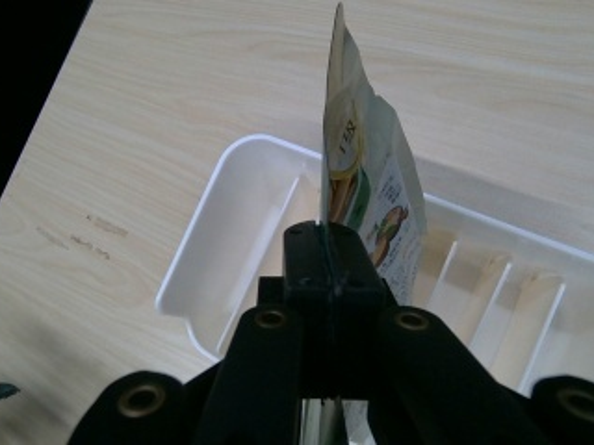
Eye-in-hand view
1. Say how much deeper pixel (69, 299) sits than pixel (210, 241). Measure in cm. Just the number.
10.5
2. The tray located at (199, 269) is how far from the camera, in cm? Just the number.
25.8
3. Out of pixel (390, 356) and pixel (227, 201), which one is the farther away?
pixel (227, 201)
